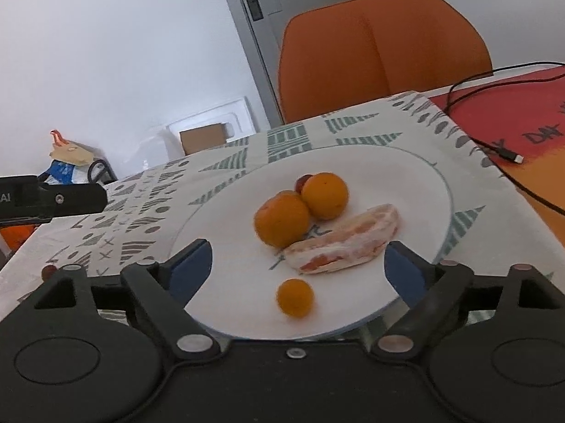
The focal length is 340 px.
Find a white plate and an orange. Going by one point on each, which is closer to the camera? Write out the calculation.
White plate: at (236, 301), depth ≈ 21.8 cm
Orange: at (326, 194), depth ≈ 26.5 cm
Depths: 21.8 < 26.5
Closer to the camera: white plate
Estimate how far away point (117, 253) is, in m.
0.332
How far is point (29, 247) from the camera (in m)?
0.426
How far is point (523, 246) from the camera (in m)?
0.180
